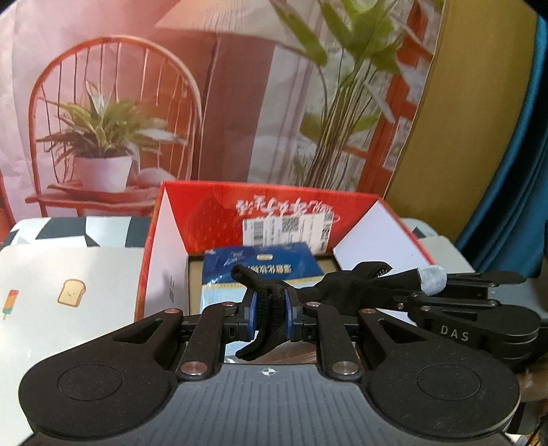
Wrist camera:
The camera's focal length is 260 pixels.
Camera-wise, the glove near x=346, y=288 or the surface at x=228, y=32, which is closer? glove near x=346, y=288
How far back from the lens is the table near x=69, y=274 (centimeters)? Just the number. 26.2
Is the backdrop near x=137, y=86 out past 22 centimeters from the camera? Yes
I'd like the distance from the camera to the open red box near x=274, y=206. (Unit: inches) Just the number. 11.9
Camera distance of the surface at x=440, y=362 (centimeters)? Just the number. 5.3
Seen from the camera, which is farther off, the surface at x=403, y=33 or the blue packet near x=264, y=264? surface at x=403, y=33
